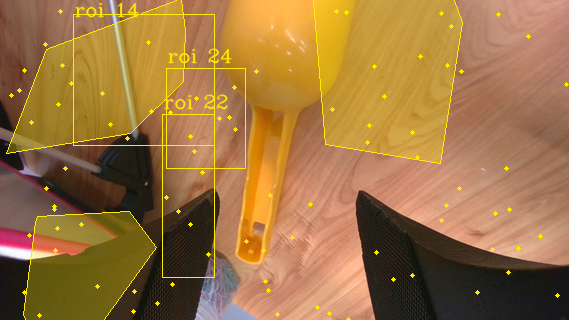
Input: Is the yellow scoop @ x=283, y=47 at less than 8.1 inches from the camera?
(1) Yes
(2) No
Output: 1
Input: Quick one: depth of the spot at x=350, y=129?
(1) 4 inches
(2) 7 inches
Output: 2
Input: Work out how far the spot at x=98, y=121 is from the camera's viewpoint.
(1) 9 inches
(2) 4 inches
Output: 1
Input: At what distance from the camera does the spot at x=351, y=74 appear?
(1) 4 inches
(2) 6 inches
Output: 2
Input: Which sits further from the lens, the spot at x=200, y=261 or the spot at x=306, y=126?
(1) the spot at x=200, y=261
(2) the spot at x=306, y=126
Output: 2
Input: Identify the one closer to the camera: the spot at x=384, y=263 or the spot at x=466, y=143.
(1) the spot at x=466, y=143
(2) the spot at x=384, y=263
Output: 2
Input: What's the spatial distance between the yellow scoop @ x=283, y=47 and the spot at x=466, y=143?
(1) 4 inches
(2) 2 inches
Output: 1
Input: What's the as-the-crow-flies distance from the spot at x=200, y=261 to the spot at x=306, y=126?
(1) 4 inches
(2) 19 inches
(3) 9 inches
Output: 1
